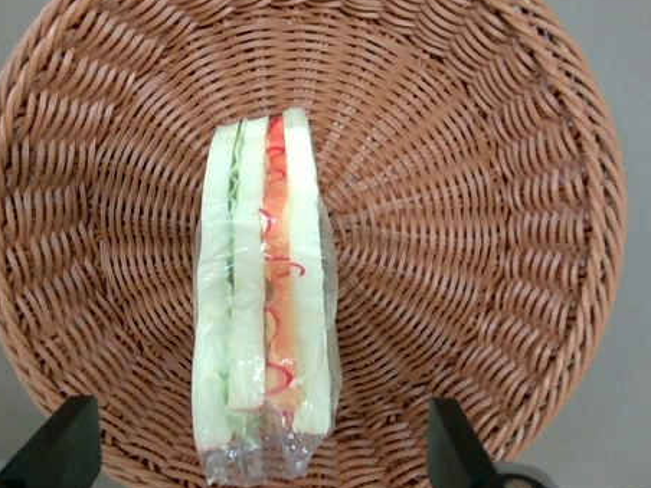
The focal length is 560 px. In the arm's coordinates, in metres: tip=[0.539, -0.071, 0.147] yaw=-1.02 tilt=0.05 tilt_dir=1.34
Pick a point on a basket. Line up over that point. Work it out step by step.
Basket: at (493, 163)
Going straight down, the gripper lands at: (276, 369)
Error right in the image ≈ 0.102 m
Error up in the image ≈ 0.067 m
Image right, in the arm's axes = (cos(yaw), sin(yaw)) = (cos(-1.02), sin(-1.02)) = (0.523, -0.852)
Image up, in the arm's axes = (-sin(yaw), cos(yaw)) = (0.852, 0.523)
Move = error right · image right + error up · image up = 0.102 · (0.523, -0.852) + 0.067 · (0.852, 0.523) = (0.110, -0.052) m
Target = tip + move = (0.539, -0.071) + (0.110, -0.052) = (0.649, -0.123) m
Length of the move = √(0.110² + (-0.052)²) = 0.122 m
Lined up before moving (within 0.02 m)? 0.122 ≥ 0.02, so no
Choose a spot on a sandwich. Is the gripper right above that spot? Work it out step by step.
Sandwich: at (264, 308)
Going straight down, the gripper lands at: (276, 369)
Error right in the image ≈ -0.006 m
Error up in the image ≈ 0.018 m
Image right, in the arm's axes = (cos(yaw), sin(yaw)) = (cos(-1.02), sin(-1.02)) = (0.523, -0.852)
Image up, in the arm's axes = (-sin(yaw), cos(yaw)) = (0.852, 0.523)
Move = error right · image right + error up · image up = -0.006 · (0.523, -0.852) + 0.018 · (0.852, 0.523) = (0.012, 0.015) m
Target = tip + move = (0.539, -0.071) + (0.012, 0.015) = (0.551, -0.056) m
Length of the move = √(0.012² + 0.015²) = 0.019 m
Lined up (within 0.02 m)? 0.019 < 0.02, so yes
